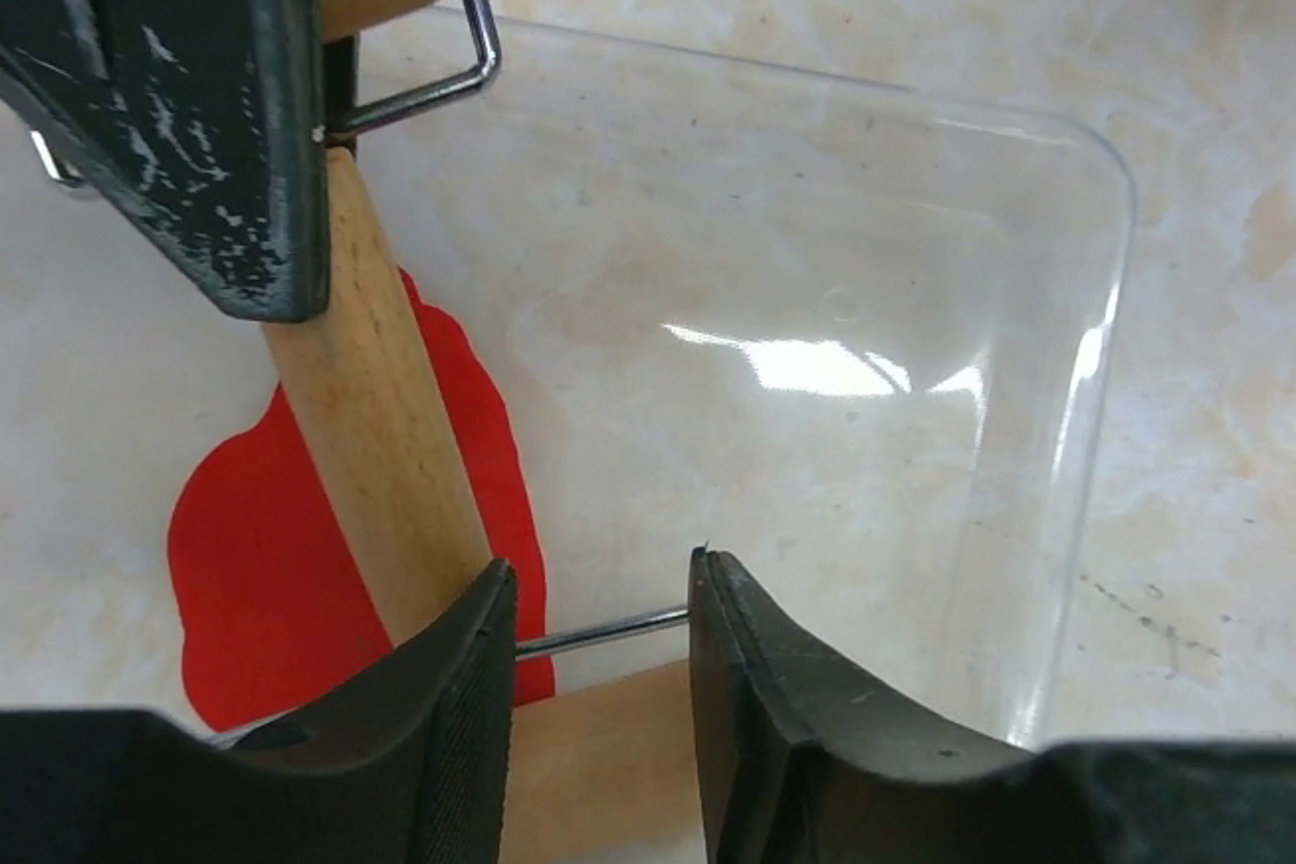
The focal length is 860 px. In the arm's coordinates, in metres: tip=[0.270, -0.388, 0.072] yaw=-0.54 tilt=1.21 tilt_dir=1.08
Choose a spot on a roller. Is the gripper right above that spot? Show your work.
Roller: pixel (387, 436)
Going straight down, the gripper lands at: (640, 622)
Error right in the image ~ -0.033 m
Error up in the image ~ 0.016 m
Image right, in the arm's axes = (cos(yaw), sin(yaw)) = (cos(-0.54), sin(-0.54)) = (0.858, -0.514)
Image up, in the arm's axes = (-sin(yaw), cos(yaw)) = (0.514, 0.858)
Move = error right * image right + error up * image up = -0.033 * (0.858, -0.514) + 0.016 * (0.514, 0.858) = (-0.020, 0.031) m
New position = tip + move = (0.270, -0.388) + (-0.020, 0.031) = (0.250, -0.357) m
Length of the move = sqrt((-0.020)**2 + 0.031**2) = 0.037 m
Lined up (within 0.02 m)? 0.037 >= 0.02, so no
